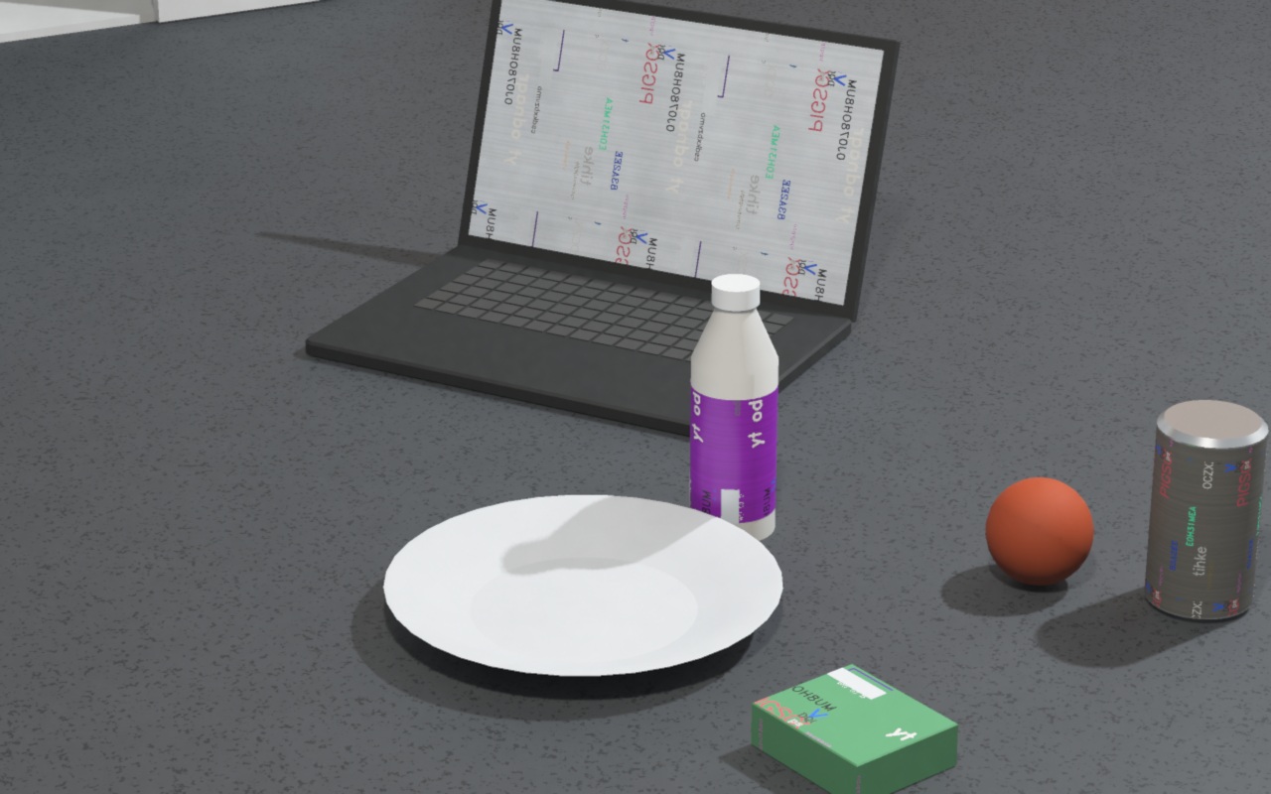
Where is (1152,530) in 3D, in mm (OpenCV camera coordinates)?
(314, 81, 1866)

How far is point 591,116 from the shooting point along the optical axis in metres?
2.371

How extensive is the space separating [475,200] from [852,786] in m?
0.875

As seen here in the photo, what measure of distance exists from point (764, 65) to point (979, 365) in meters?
0.283

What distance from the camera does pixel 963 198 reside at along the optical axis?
2.561 m

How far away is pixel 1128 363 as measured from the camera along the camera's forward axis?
2237mm

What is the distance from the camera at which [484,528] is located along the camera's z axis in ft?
6.376

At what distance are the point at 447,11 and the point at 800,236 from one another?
0.870 m

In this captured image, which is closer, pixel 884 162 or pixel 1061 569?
pixel 1061 569

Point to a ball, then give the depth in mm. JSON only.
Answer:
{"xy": [1039, 531], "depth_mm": 1872}

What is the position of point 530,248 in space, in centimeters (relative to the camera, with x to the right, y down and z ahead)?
(-8.2, -11.6, 240.0)

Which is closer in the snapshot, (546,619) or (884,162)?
(546,619)

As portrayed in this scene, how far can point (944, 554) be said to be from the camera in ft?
6.399

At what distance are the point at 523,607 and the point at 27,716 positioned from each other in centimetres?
30.7

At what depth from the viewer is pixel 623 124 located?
235.9 centimetres

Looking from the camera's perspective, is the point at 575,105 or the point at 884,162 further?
the point at 884,162

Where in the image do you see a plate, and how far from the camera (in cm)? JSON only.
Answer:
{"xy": [583, 585], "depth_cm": 190.1}

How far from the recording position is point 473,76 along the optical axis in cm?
286.9

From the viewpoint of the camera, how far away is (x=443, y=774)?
5.572 feet
